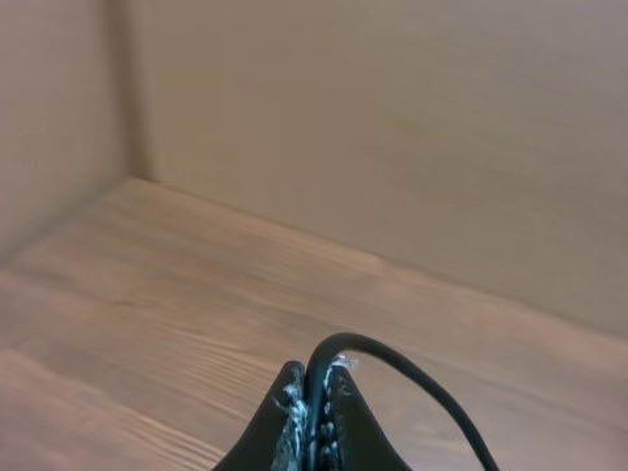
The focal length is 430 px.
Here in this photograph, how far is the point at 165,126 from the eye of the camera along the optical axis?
2.392 ft

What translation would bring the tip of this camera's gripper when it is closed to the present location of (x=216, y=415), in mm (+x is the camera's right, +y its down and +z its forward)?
(-108, 165, 374)

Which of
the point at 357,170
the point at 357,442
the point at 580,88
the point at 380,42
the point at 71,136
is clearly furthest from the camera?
the point at 71,136

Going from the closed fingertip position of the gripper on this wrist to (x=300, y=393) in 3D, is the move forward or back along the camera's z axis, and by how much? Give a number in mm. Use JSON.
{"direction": "back", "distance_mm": 18}

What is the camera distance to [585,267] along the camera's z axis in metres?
0.58

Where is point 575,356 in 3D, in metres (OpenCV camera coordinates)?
(0.363, 0.168, 0.578)

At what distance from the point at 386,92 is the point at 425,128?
0.235ft

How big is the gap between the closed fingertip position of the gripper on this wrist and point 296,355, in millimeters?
460

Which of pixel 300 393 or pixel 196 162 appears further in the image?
pixel 196 162

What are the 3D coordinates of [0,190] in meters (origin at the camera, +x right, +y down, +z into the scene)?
(-0.441, -0.064, 0.602)

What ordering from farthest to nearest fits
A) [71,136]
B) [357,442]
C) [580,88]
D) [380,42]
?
[71,136], [380,42], [580,88], [357,442]

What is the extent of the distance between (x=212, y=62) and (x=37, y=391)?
0.49 m

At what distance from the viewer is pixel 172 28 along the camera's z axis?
0.63m

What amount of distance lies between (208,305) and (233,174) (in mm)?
243

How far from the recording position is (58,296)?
0.58 m

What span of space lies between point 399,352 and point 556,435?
20.1cm

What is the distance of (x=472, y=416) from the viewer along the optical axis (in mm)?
494

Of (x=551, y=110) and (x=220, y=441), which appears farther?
(x=551, y=110)

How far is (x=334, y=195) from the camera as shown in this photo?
2.215 feet

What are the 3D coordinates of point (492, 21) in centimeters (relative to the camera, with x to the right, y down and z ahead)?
(20.4, -24.5, 47.9)

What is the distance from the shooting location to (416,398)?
0.51 m

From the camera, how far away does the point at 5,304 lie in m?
0.56

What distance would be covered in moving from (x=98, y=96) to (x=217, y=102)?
21.6cm

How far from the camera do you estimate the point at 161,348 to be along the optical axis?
0.53m

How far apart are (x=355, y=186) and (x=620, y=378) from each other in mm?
450

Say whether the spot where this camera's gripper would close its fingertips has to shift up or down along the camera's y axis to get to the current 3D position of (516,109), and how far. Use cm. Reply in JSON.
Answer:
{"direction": "up", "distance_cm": 18.9}

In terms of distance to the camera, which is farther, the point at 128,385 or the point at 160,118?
the point at 160,118
